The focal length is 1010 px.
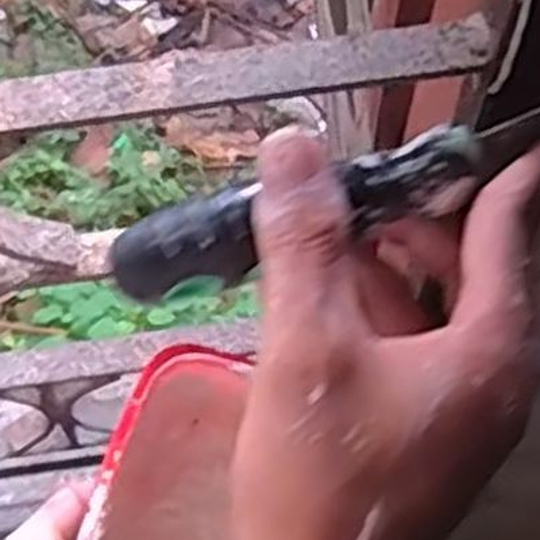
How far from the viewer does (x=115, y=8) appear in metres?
2.09

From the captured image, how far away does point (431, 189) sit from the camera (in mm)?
292

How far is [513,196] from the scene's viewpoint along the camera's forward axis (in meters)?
0.28

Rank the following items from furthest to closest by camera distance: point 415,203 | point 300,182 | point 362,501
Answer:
point 415,203 > point 300,182 > point 362,501

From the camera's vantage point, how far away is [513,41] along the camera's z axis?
0.30m

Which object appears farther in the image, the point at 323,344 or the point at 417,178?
the point at 417,178

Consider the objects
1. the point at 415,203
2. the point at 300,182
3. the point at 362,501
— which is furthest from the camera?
the point at 415,203

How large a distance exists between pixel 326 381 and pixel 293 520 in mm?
34

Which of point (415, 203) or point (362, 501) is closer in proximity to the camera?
point (362, 501)

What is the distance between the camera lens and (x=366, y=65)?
0.31 meters

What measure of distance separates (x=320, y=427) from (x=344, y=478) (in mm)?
14

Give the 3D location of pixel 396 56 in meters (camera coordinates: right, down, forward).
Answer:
(0.039, -0.066, 0.314)

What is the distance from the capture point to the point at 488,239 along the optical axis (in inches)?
10.82

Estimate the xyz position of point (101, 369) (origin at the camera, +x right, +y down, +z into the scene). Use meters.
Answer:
(-0.079, 0.047, 0.480)

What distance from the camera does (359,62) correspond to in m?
0.31

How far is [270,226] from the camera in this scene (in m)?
0.27

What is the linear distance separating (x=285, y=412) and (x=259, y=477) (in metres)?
0.02

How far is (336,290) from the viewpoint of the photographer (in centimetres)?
26.0

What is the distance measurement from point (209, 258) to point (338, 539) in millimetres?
84

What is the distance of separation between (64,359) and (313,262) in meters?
0.24

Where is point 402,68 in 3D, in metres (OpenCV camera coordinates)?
(0.041, -0.061, 0.312)

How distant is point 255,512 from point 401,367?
0.05 m
